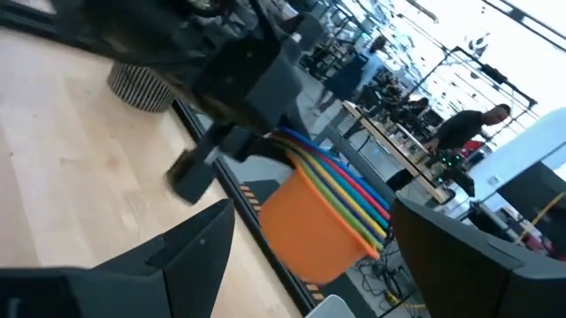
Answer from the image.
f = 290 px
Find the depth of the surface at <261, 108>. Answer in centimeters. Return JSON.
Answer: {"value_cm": 17.2}
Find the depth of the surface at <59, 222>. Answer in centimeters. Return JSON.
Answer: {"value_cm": 32.1}
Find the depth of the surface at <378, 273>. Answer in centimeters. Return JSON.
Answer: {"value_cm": 252.2}
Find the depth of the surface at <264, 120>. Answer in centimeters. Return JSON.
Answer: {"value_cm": 17.7}
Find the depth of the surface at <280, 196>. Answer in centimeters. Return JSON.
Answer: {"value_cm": 21.5}
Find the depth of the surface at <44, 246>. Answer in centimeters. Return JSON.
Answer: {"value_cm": 29.5}
